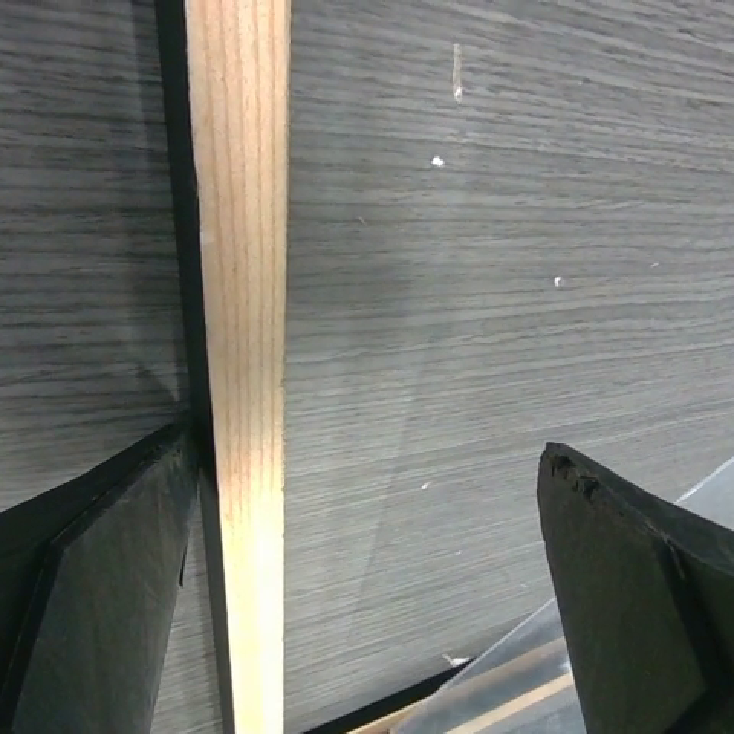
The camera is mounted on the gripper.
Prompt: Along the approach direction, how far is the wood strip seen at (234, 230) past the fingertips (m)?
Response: Around 0.013 m forward.

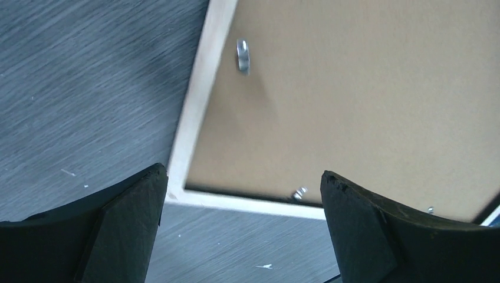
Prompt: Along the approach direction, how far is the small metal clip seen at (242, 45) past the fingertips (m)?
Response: Around 0.084 m forward.

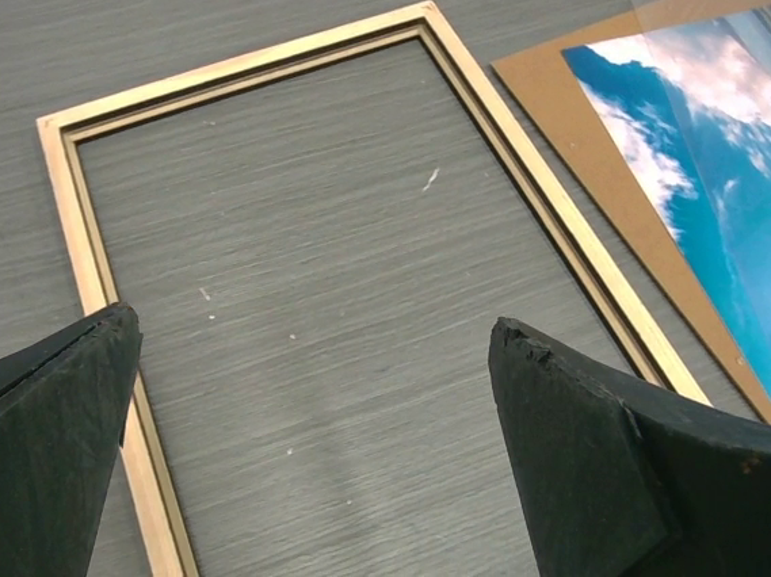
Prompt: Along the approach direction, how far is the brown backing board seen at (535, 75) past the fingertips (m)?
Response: Around 0.340 m forward.

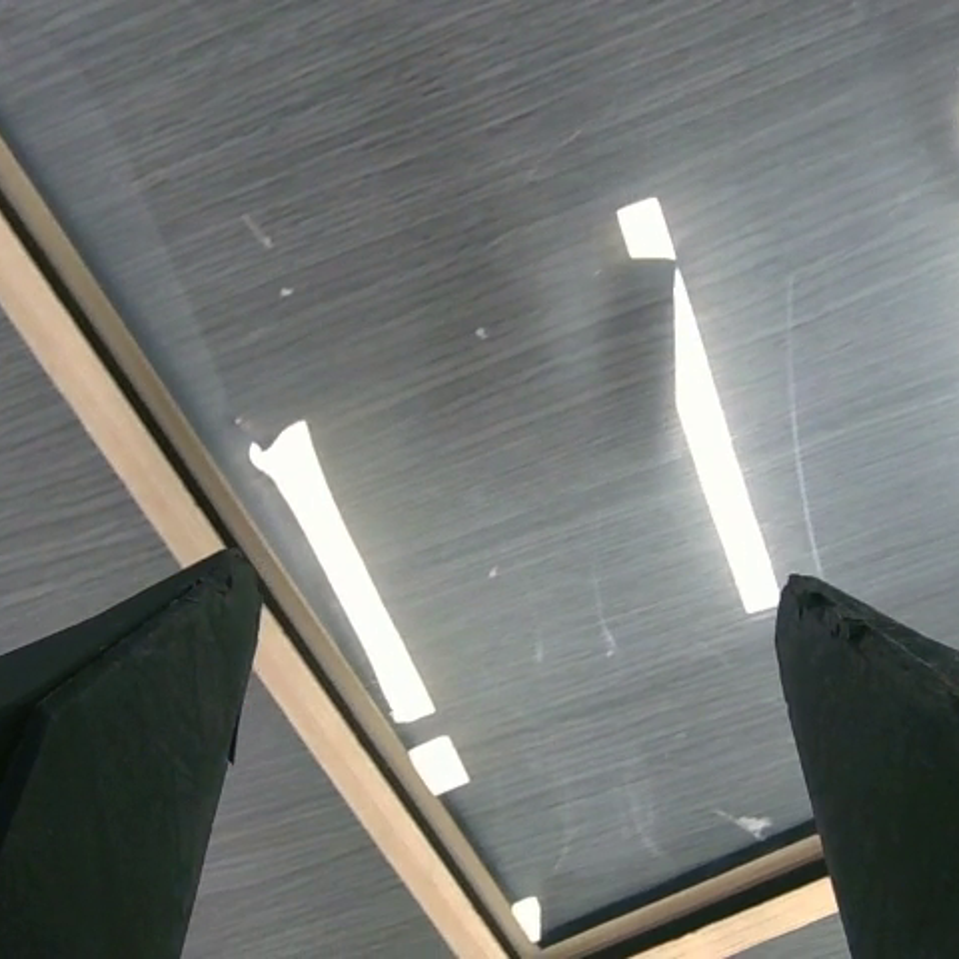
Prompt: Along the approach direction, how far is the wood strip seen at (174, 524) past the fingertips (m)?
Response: Around 0.076 m forward.

